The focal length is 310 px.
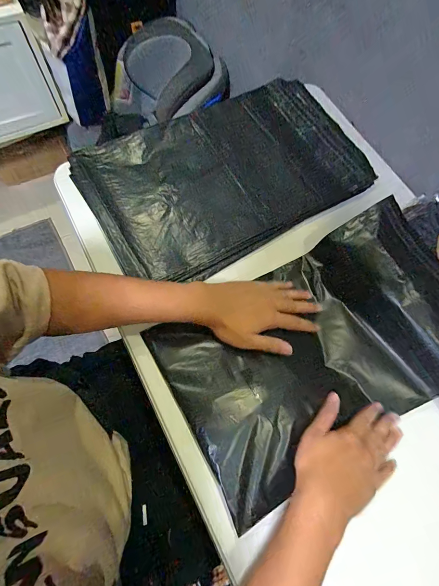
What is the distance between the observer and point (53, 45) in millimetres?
925

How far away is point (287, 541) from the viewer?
1.034 feet

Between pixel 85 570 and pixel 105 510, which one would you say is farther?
pixel 105 510

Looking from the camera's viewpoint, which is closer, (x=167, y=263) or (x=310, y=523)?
(x=310, y=523)

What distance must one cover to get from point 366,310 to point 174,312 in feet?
0.940

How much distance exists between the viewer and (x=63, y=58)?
95.8 centimetres

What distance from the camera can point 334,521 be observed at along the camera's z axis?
1.039 ft

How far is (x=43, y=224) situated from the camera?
1.242 metres

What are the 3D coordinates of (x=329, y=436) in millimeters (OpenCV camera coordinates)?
(134, 176, 377)

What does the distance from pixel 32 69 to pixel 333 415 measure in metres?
1.297

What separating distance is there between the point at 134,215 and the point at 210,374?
0.292 metres

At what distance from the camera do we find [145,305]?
39.9 centimetres

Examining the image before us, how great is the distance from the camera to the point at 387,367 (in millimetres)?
477

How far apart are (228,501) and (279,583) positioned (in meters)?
0.087

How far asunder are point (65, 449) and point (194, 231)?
1.162ft

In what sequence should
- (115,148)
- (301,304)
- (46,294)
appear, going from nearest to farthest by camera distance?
(46,294)
(301,304)
(115,148)

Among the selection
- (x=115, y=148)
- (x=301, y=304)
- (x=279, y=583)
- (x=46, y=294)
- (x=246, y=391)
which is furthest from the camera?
(x=115, y=148)

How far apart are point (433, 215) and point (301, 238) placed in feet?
0.650

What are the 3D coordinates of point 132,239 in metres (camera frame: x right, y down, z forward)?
(-0.140, -0.086, 0.494)

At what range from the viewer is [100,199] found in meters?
0.525

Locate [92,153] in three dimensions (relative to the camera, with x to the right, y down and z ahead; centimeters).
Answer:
(-22.4, -24.7, 54.3)

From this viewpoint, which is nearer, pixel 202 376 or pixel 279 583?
pixel 279 583

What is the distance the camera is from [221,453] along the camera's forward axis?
382 millimetres
